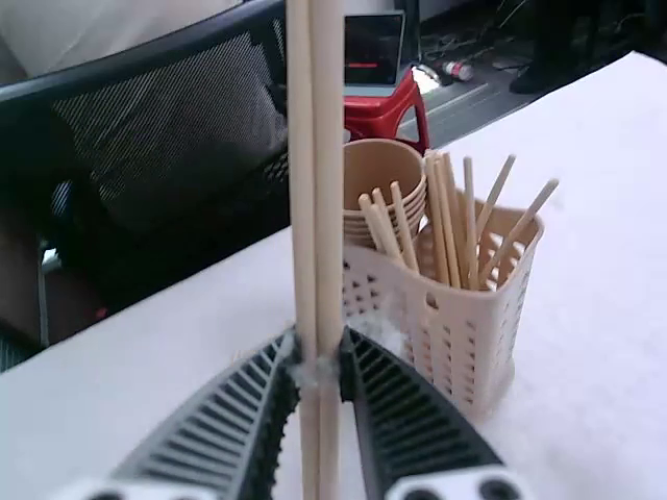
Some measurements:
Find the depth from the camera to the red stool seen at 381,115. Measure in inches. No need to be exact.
About 47 in
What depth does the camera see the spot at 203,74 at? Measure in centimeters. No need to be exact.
About 56 cm
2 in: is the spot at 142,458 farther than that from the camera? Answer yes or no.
Yes
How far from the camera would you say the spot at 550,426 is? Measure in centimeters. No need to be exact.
About 36 cm
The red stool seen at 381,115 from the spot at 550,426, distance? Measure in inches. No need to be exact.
About 38 in
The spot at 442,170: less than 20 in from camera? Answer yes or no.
Yes
